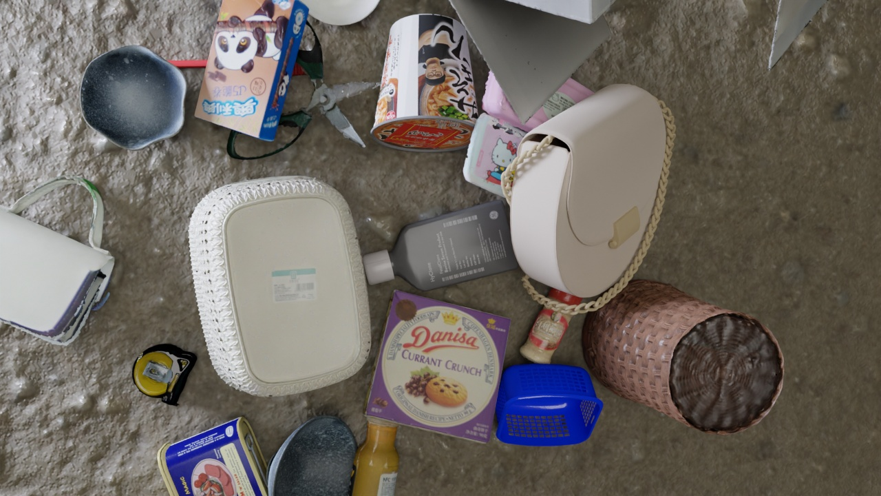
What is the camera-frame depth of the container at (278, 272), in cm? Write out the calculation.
Edges: (281, 176), (281, 396)
Actual span across the view ≈ 23.6 cm
Apparent span = 396 − 176 = 220 px
Focal length ≈ 630 px
Distance from the camera = focal length × actual span / apparent span = 630 × 23.6 / 220 = 67.6 cm
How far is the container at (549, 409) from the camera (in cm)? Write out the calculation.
Edges: (496, 405), (603, 405)
Actual span across the view ≈ 12.6 cm
Apparent span = 603 − 496 = 107 px
Distance from the camera = focal length × actual span / apparent span = 630 × 12.6 / 107 = 74.2 cm
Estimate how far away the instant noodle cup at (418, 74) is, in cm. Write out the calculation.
Edges: (425, 13), (425, 151)
Actual span across the view ≈ 15.3 cm
Apparent span = 151 − 13 = 138 px
Distance from the camera = focal length × actual span / apparent span = 630 × 15.3 / 138 = 69.8 cm
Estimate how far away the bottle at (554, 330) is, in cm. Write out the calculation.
Edges: (566, 293), (532, 362)
Actual span across the view ≈ 9.3 cm
Apparent span = √((566 − 532)² + (362 − 293)²) = 77 px
Distance from the camera = focal length × actual span / apparent span = 630 × 9.3 / 77 = 76.1 cm
